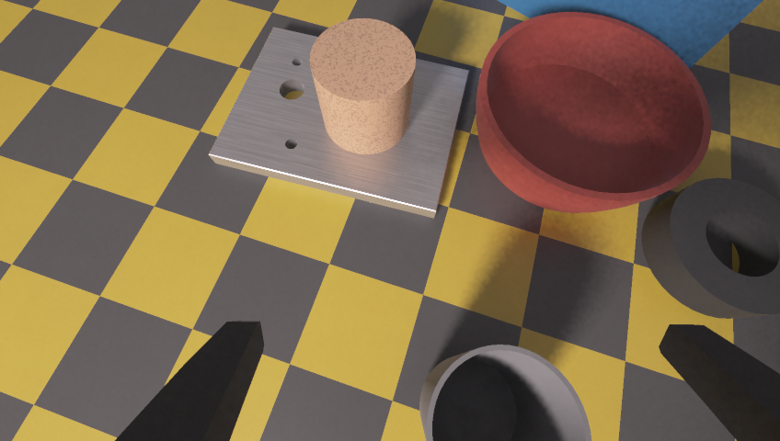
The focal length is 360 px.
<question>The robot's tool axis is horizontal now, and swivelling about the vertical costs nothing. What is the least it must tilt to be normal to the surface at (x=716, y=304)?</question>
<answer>Roughly 1°</answer>
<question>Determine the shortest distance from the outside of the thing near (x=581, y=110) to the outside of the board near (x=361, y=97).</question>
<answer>Roughly 9 mm</answer>
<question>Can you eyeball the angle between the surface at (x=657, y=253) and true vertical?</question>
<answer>Roughly 0°</answer>
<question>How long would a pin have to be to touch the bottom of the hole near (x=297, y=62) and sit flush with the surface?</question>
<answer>Roughly 4 mm</answer>
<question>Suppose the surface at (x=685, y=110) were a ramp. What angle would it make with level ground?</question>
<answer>Roughly 82°</answer>
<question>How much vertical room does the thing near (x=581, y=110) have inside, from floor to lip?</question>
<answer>Roughly 27 mm</answer>
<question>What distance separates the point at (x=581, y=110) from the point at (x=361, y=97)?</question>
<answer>Roughly 130 mm</answer>
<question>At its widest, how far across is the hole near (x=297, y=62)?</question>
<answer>Roughly 6 mm</answer>
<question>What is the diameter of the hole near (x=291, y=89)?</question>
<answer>Roughly 14 mm</answer>
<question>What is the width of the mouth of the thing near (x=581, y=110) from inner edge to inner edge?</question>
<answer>Roughly 101 mm</answer>
